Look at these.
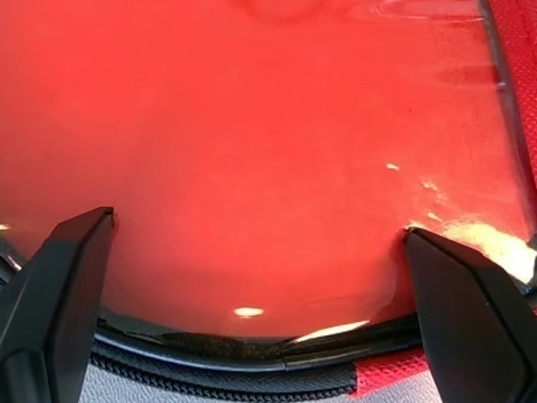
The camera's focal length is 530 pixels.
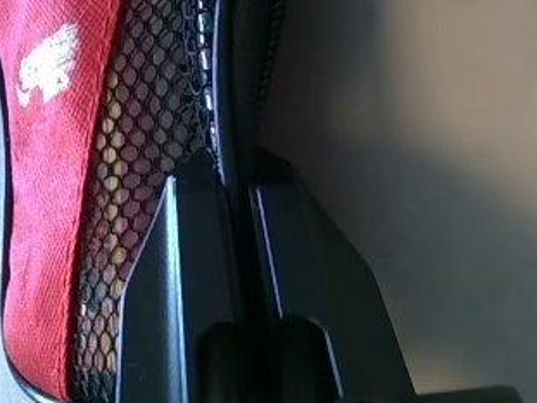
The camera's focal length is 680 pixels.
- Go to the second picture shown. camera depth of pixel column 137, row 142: 5 in
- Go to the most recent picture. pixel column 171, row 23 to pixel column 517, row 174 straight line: 3 in
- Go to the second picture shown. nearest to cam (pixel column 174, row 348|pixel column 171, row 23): pixel column 174, row 348
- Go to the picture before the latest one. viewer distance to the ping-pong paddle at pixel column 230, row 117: 6 in
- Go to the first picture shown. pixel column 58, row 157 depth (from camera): 5 in
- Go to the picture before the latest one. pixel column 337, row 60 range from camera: 6 in
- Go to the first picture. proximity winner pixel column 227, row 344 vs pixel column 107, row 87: pixel column 227, row 344
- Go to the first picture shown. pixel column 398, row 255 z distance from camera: 5 in
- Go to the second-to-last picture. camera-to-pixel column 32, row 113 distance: 5 in
